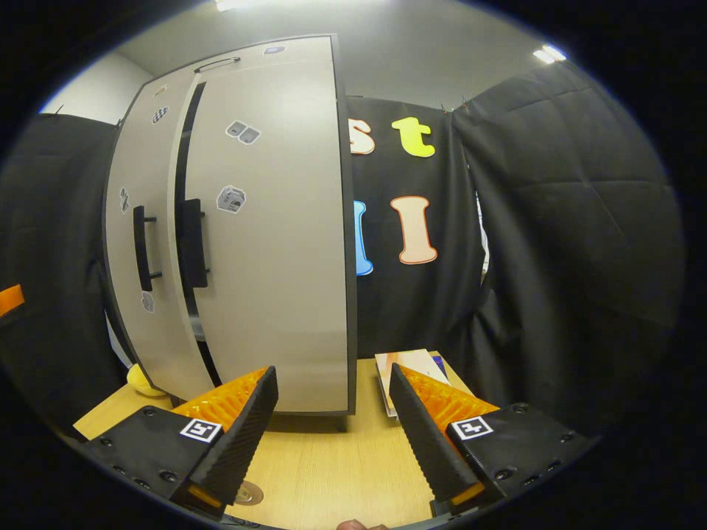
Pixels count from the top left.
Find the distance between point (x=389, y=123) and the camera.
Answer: 90.3 cm
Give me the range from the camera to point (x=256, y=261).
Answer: 29.8 cm
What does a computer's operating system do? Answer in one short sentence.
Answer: It manages the computer's hardware and lets other programs run.
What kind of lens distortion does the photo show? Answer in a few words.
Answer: Fisheye, with dark rounded edges
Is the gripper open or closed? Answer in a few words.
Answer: It is open
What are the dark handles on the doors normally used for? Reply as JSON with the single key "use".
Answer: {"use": "pulling the doors open and closed"}
